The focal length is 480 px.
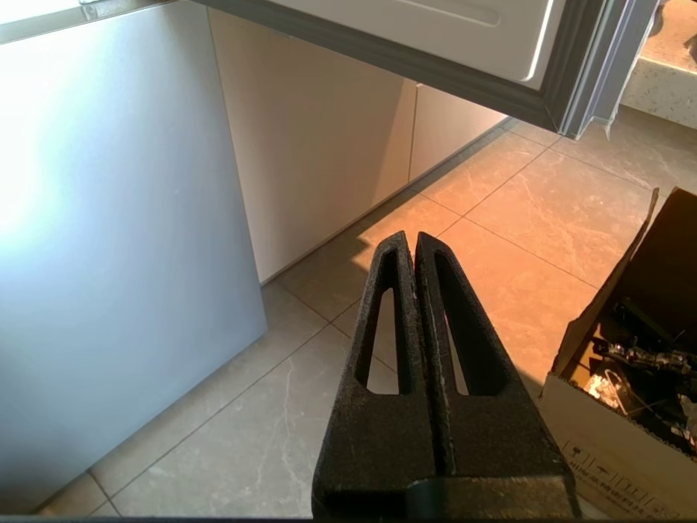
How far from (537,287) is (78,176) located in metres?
1.08

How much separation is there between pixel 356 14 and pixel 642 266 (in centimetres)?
91.8

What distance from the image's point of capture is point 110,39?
1.989ft

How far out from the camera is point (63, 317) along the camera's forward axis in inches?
29.28

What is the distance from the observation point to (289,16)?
50.1 cm

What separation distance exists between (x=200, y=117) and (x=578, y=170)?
138.2cm

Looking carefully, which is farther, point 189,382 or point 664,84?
point 189,382

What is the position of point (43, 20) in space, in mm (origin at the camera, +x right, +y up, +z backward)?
(-359, 284, -576)

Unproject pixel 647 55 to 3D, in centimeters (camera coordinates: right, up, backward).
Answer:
(25.6, 17.7, -39.4)

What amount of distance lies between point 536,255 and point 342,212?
0.57 metres

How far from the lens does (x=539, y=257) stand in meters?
1.35

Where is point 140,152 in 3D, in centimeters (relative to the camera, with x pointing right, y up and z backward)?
(-30.0, 15.9, -70.5)

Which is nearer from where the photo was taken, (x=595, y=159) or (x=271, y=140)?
(x=271, y=140)

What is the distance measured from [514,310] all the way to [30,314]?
3.355 feet

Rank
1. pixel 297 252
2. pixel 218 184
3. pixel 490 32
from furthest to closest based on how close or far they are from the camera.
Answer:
1. pixel 297 252
2. pixel 218 184
3. pixel 490 32

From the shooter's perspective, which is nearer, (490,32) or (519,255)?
(490,32)

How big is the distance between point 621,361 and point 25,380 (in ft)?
3.72

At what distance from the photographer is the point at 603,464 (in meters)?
0.75

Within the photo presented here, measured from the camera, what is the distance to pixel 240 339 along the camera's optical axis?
1.10 m

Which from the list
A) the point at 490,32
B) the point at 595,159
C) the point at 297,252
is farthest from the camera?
the point at 595,159

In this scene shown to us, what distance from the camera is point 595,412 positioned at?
2.240 feet

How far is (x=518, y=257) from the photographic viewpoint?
4.438 feet

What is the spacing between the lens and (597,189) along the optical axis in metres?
1.57
